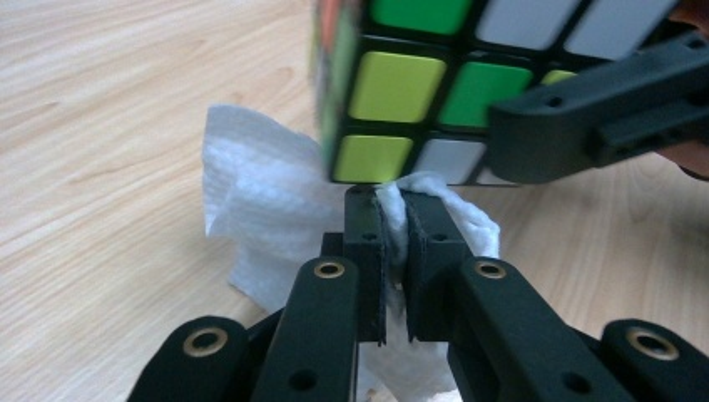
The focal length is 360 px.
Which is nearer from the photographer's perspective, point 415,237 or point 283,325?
point 283,325

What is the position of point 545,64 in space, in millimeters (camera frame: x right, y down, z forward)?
(51, -36, 96)

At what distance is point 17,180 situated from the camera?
6.32 inches

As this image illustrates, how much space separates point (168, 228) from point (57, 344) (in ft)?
0.18

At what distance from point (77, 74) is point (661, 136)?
0.904ft

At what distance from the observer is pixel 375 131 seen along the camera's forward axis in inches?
4.07

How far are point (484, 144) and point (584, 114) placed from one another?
0.092 ft

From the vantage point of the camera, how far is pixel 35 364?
118mm

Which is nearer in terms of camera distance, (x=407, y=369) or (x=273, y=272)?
(x=407, y=369)

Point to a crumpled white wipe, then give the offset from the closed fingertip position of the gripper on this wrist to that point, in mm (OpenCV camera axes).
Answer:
(268,218), offset (-35, -2, -6)

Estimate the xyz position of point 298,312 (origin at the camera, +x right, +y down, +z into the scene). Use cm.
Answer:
(-0.9, 1.8, 6.0)

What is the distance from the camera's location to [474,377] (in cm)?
6.7

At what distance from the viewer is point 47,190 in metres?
0.16

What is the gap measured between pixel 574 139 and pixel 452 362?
7.0cm

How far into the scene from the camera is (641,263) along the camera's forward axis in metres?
0.18

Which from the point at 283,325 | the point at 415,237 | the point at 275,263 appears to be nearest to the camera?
the point at 283,325

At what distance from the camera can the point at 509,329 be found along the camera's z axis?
56 mm

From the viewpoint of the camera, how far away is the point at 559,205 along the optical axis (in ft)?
0.64
